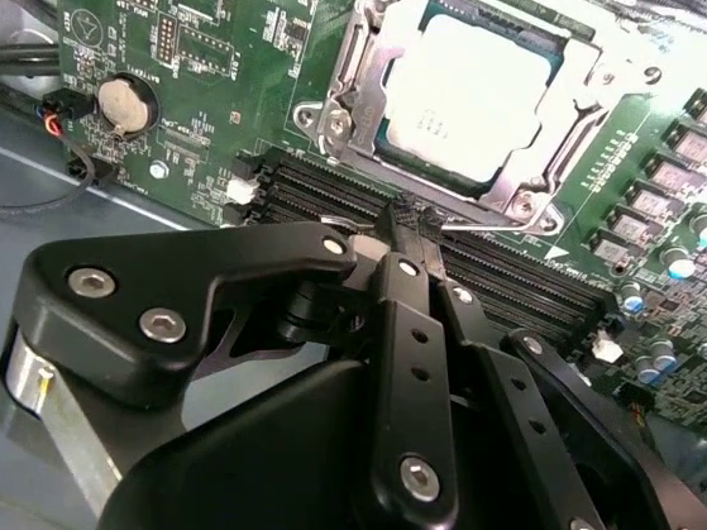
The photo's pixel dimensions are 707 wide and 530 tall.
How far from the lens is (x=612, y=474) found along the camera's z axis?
0.09m

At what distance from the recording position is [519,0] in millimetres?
139

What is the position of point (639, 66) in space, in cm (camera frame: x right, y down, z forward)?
(8.2, -5.7, 14.2)

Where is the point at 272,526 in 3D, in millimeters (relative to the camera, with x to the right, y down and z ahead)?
(-9, 30, 57)

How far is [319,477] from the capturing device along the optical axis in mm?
65

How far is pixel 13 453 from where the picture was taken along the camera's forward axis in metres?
0.13

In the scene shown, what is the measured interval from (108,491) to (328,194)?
5.52 inches

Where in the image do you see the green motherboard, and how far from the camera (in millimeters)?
(216,70), 176 millimeters

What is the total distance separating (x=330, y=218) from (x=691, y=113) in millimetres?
123

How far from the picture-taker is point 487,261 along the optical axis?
0.625 ft

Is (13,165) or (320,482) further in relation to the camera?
(13,165)

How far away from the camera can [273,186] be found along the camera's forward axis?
7.43 inches

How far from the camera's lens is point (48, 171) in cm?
21.1

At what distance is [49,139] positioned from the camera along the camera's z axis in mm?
225

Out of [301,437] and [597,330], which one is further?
[597,330]

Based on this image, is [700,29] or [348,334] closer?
[348,334]

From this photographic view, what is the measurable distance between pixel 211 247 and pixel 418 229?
7.4 centimetres

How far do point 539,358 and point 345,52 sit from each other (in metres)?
0.11
